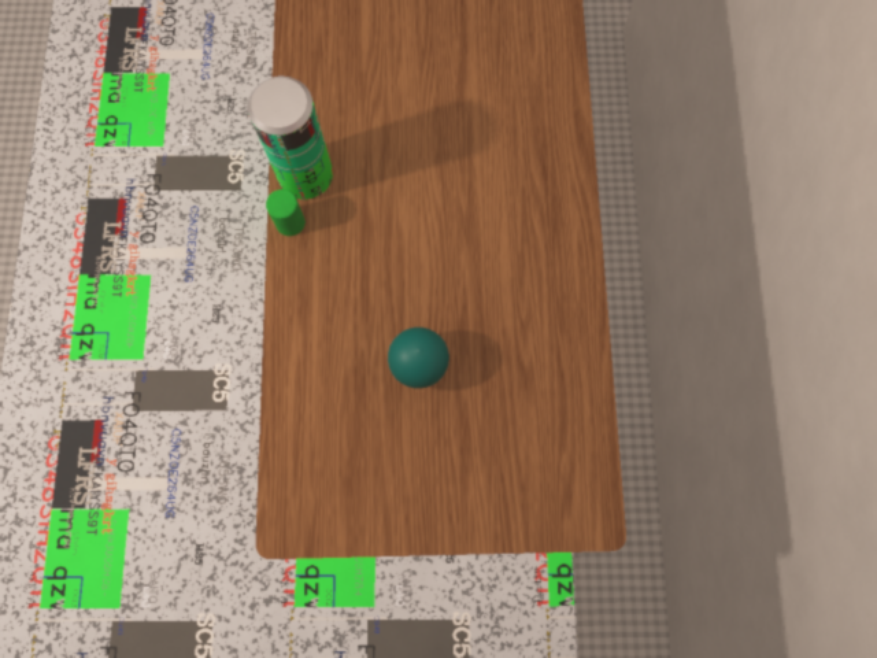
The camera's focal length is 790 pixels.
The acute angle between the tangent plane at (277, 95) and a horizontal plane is 0 degrees.
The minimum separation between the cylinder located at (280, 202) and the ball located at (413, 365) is 5.7 in.
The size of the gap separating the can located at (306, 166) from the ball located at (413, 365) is 6.4 in.
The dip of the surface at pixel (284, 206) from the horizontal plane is 1 degree.
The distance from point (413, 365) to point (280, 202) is 7.6 in.
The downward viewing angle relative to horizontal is 75 degrees.
